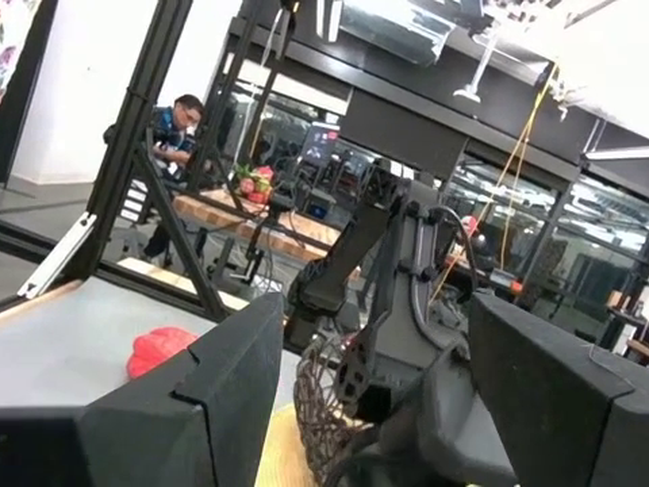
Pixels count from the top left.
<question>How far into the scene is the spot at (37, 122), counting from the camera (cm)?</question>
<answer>356.0</answer>
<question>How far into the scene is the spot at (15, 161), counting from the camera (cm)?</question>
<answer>354.0</answer>
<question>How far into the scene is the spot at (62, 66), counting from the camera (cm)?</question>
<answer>356.5</answer>
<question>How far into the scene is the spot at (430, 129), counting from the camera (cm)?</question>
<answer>438.5</answer>
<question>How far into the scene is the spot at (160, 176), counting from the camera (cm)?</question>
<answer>67.4</answer>
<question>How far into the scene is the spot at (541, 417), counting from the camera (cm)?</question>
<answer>7.3</answer>
